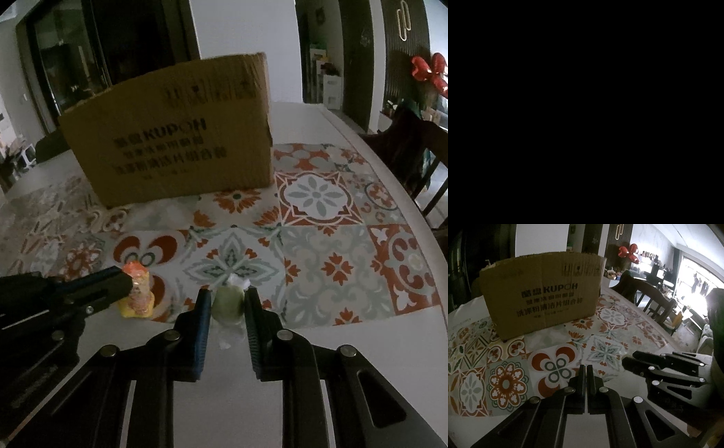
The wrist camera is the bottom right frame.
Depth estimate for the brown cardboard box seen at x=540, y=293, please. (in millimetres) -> I'd estimate 165 millimetres.
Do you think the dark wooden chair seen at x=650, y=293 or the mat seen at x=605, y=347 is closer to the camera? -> The mat, I think.
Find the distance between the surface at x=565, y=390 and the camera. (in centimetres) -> The surface at x=565, y=390 sits about 8 centimetres away.
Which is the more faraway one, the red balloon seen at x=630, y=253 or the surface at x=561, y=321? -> The farther one is the red balloon seen at x=630, y=253.
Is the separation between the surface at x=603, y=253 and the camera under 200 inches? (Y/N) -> Y.
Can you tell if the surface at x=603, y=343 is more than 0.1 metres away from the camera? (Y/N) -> Y.
